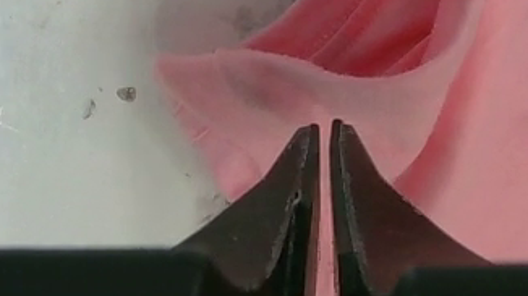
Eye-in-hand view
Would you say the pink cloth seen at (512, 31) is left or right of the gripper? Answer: Right
